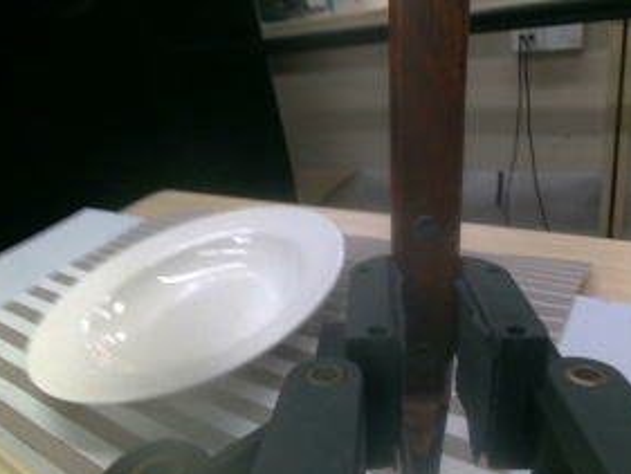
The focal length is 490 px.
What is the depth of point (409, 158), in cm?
8.1
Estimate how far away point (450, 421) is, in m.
0.237
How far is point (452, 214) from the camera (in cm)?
8.4
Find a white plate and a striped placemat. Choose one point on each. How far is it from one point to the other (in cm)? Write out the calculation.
White plate: at (205, 295), depth ≈ 36.6 cm
Striped placemat: at (66, 439), depth ≈ 27.5 cm
Difference across the image ≈ 9.0 cm
Depth difference = 36.6 − 27.5 = 9.1 cm
Straight-line distance = √(difference across the image² + depth difference²) = √(9.0² + 9.1²) = 12.8 cm
